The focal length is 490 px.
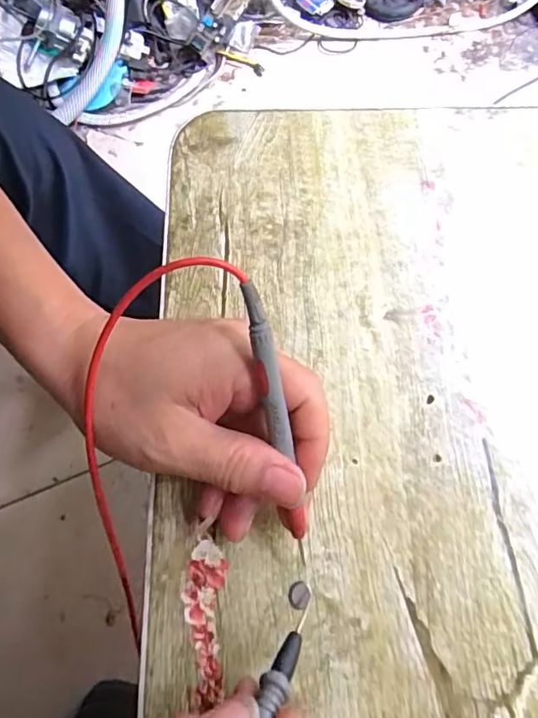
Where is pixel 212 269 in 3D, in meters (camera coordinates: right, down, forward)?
(-0.037, -0.062, 0.324)

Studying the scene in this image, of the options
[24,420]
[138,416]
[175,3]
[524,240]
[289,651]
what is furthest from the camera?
[175,3]

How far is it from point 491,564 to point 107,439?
0.683 feet

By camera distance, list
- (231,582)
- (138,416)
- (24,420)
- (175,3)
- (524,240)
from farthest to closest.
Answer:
(175,3)
(24,420)
(524,240)
(231,582)
(138,416)

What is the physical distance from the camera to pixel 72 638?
2.382ft

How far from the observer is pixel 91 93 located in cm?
90.6

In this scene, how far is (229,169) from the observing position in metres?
0.342

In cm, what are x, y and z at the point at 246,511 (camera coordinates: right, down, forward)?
(-1.0, 7.1, 27.2)

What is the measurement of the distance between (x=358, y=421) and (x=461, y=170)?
201 millimetres

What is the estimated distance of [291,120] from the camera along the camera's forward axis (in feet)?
1.154

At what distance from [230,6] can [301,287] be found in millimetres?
821

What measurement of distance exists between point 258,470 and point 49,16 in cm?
97.1

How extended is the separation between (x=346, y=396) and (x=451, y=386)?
6.4cm

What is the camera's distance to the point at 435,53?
924mm

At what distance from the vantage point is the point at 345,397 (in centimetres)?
30.6

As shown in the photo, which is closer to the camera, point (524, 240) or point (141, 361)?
point (141, 361)

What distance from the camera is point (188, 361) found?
228 millimetres

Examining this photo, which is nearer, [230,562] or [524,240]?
[230,562]

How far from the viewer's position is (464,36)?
3.054 ft

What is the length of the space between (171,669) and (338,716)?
0.082 meters

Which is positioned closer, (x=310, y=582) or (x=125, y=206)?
(x=310, y=582)

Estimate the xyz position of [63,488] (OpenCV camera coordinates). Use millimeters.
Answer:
(-281, 165, 757)

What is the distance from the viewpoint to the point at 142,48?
0.893m
